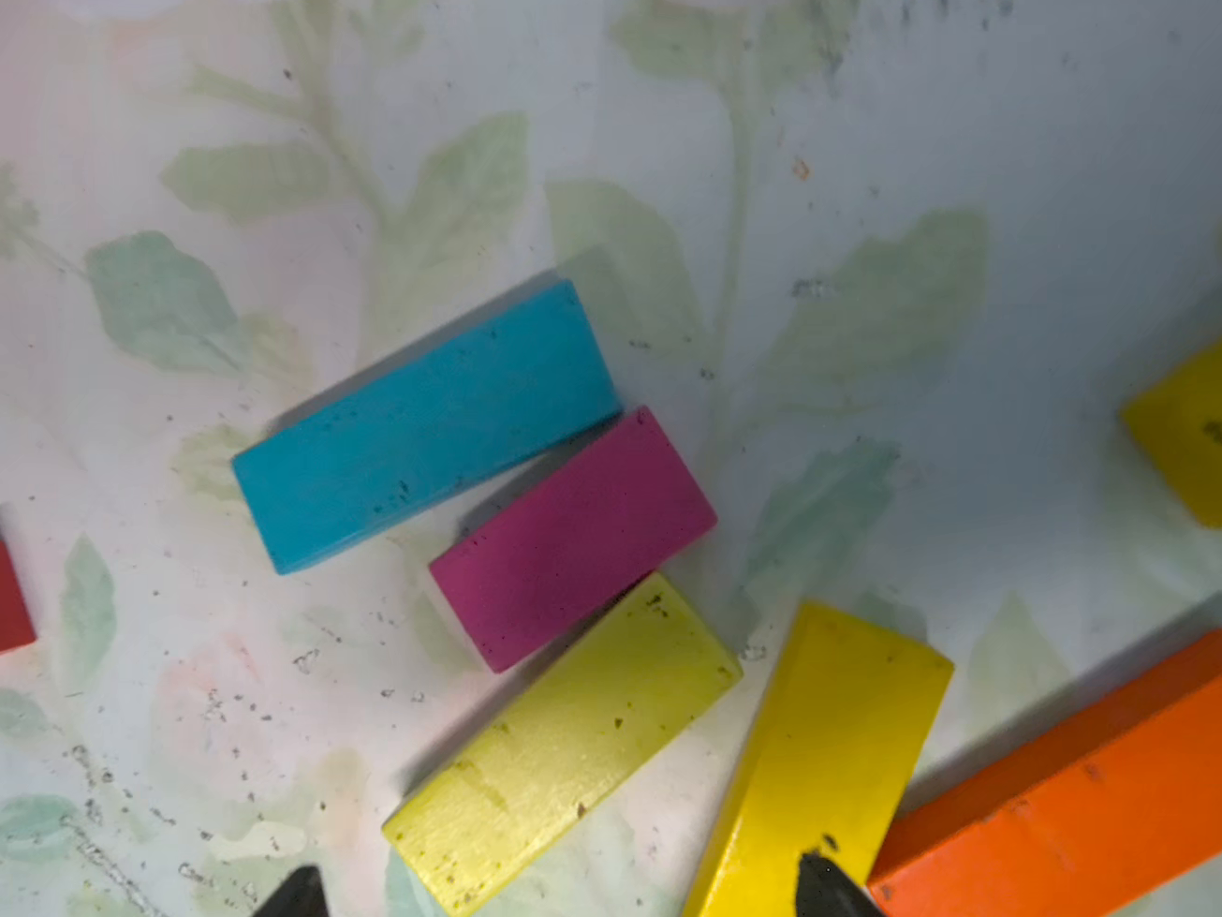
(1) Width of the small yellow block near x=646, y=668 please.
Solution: 28 mm.
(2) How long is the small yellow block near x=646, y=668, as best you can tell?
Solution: 88 mm.
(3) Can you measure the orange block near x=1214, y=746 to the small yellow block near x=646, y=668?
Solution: 109 mm.
